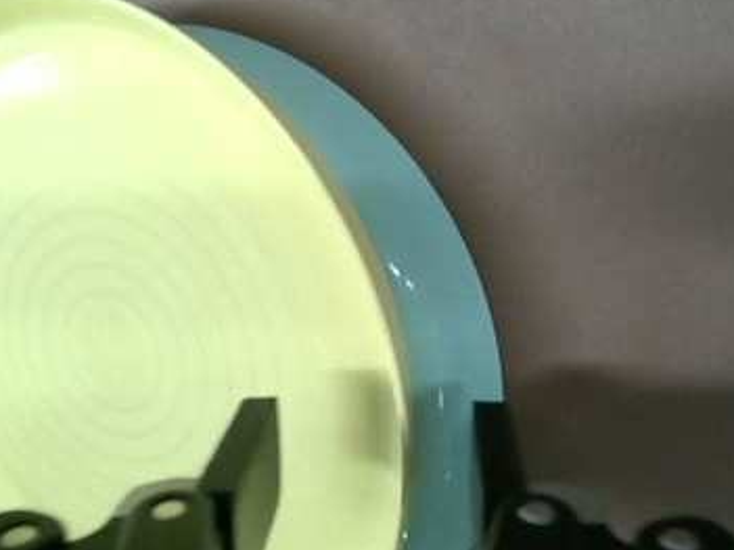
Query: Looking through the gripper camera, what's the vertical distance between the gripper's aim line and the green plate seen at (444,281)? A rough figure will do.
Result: Moving 0.03m up aligns it.
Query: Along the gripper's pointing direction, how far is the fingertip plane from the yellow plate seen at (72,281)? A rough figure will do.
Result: Roughly 0.06m.
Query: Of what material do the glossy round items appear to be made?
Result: They appear to be made of a smooth, glossy material such as glazed ceramic or plastic.
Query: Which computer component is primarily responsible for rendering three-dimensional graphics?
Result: The graphics processing unit (GPU).
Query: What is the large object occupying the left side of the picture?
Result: It is a pale yellow plate with faint concentric rings.
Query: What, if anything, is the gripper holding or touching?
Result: The gripper's jaws are open and do not appear to be holding anything, although it is unclear whether they are touching what lies beneath them.
